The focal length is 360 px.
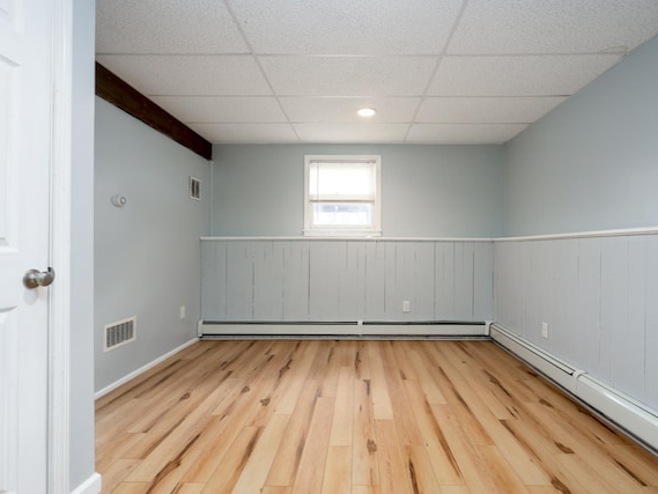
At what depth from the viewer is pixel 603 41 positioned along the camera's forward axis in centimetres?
205

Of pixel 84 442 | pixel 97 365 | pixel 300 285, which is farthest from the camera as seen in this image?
pixel 300 285

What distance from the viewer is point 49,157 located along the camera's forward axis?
4.21 feet

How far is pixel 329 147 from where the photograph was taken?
14.0 feet

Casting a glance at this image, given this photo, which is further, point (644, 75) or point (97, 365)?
point (97, 365)

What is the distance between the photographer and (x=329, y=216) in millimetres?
4290

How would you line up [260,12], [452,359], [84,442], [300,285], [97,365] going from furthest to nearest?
[300,285] → [452,359] → [97,365] → [260,12] → [84,442]

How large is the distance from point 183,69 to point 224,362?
2402mm

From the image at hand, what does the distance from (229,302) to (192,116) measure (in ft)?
6.66

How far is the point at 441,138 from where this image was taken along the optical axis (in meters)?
3.96

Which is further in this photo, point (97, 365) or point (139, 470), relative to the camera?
point (97, 365)

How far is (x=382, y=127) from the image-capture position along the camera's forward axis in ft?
11.9

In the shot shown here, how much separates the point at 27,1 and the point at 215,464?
1.98 m

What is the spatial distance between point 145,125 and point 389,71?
2.03 meters

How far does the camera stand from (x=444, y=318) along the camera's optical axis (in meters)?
4.08

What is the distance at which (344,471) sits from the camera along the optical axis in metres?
1.65

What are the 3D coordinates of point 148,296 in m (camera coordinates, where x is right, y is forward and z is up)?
(-1.54, 3.08, -0.43)

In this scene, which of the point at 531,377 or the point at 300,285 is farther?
the point at 300,285

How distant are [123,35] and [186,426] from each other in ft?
7.57

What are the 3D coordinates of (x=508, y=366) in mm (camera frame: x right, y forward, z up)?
(1597, 3125, -1061)

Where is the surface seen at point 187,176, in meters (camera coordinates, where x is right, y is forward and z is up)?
(-1.47, 3.75, 0.74)

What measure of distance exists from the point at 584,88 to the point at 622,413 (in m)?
2.26

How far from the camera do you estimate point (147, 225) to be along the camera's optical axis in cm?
305
